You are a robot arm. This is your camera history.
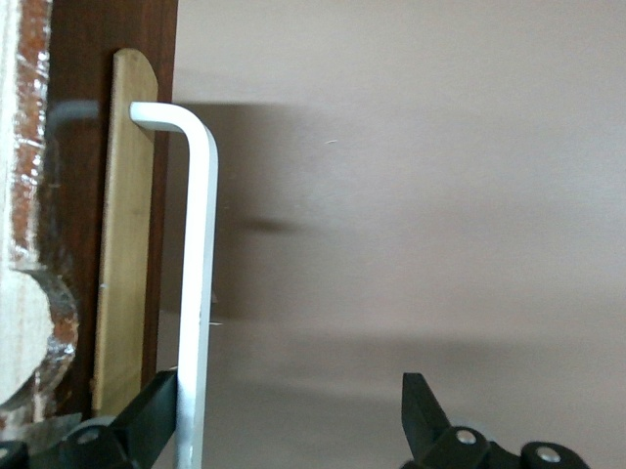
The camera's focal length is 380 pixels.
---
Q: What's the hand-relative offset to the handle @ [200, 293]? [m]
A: For the jaws to reach the handle @ [200, 293], they need to travel 0.033 m to the left, 0.044 m up and 0.019 m back.
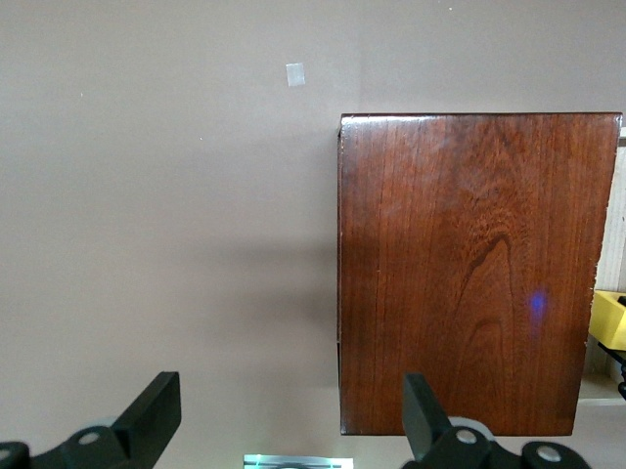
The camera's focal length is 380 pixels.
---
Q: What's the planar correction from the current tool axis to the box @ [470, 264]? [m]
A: To aim the arm at the box @ [470, 264], jog it 0.162 m to the right and 0.018 m up.
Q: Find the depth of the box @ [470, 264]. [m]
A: From the viewpoint of this photo, the box @ [470, 264] is 0.374 m away.
